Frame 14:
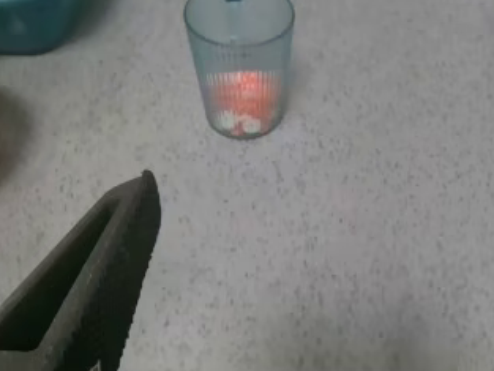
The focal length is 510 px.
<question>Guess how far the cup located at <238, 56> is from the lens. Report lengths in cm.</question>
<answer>Approx. 38.7 centimetres.</answer>
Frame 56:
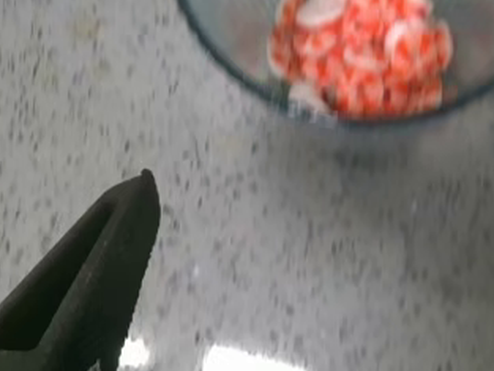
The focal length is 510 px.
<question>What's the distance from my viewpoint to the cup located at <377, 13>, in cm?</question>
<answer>Approx. 18.3 centimetres.</answer>
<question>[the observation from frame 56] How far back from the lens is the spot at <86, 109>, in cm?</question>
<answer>Approx. 22.9 centimetres.</answer>
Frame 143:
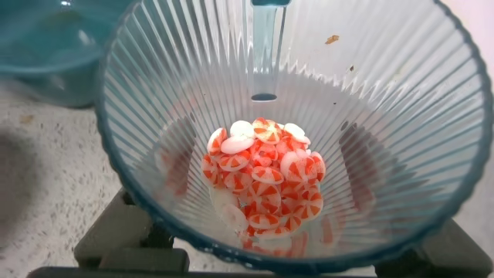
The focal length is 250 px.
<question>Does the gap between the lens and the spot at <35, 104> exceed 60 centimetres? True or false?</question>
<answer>False.</answer>
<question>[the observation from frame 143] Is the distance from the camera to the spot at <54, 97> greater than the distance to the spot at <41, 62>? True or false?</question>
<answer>False.</answer>
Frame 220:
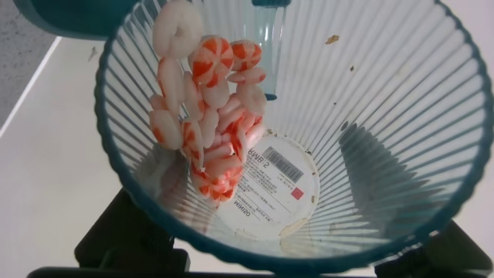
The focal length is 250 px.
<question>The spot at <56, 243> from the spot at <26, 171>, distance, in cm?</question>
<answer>Approx. 10.7 centimetres.</answer>
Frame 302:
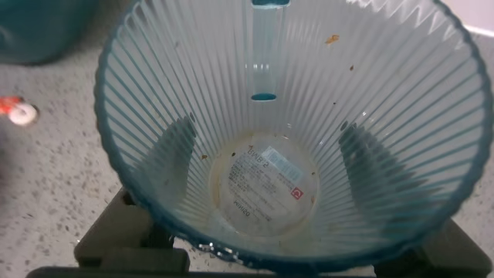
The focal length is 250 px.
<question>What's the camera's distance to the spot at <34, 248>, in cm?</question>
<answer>Approx. 15.7 centimetres.</answer>
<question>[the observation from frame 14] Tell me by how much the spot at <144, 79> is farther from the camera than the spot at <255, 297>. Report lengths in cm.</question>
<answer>Approx. 14.4 centimetres.</answer>
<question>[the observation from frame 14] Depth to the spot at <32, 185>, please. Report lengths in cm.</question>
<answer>Approx. 44.3 centimetres.</answer>
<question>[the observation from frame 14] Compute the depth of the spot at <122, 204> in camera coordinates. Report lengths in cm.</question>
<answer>Approx. 11.0 centimetres.</answer>
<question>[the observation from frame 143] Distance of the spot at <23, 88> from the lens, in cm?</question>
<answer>Approx. 20.4 centimetres.</answer>
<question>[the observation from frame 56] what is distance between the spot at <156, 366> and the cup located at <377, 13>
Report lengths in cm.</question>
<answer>Approx. 16.4 centimetres.</answer>
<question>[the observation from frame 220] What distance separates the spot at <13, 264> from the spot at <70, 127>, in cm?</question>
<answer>Approx. 20.8 centimetres.</answer>
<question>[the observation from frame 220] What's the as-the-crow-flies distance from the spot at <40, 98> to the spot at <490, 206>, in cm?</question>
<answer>Approx. 53.2 centimetres.</answer>
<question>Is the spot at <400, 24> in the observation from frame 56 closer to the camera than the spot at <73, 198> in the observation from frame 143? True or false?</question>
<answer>True.</answer>
